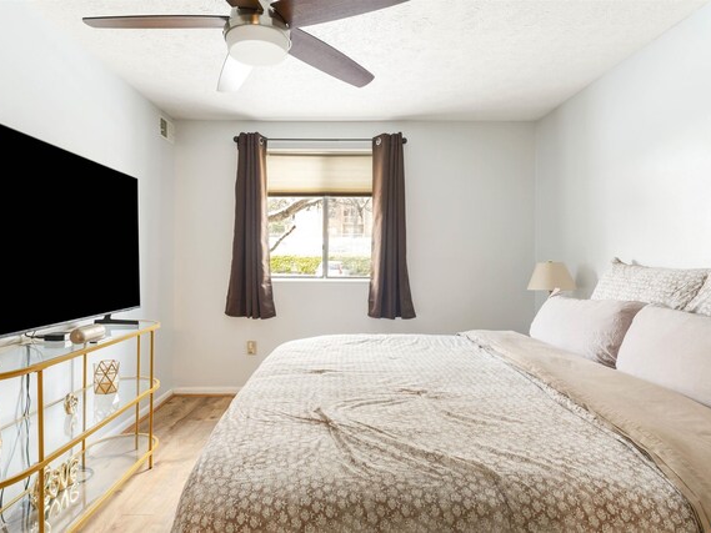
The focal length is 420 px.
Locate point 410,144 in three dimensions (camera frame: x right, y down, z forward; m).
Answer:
(0.49, -1.11, 3.78)

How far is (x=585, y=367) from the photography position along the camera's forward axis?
1730 mm

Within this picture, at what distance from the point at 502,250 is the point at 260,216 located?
221 centimetres

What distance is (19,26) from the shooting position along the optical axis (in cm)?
191

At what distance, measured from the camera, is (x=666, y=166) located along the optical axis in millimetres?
2350

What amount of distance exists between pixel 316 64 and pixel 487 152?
235 centimetres

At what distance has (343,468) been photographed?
1.00 metres

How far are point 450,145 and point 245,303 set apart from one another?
2324 mm

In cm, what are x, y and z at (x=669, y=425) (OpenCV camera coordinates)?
(85, 43, 116)

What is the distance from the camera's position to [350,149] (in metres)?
3.77

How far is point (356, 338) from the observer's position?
249cm

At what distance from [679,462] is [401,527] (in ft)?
2.22

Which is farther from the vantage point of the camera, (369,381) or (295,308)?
(295,308)

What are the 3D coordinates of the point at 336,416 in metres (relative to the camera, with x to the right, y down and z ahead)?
(-0.06, 0.47, 1.31)

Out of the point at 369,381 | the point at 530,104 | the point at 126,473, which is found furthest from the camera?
the point at 530,104

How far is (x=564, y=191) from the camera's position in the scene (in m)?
3.43

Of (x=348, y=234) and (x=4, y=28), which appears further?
(x=348, y=234)

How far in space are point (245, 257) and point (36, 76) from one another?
1.90 metres

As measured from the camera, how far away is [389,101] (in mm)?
3307

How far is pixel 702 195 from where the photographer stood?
2.13m

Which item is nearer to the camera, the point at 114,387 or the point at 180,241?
the point at 114,387

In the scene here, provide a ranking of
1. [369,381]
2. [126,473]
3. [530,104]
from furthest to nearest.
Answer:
[530,104] → [126,473] → [369,381]

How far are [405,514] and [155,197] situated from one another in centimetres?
320
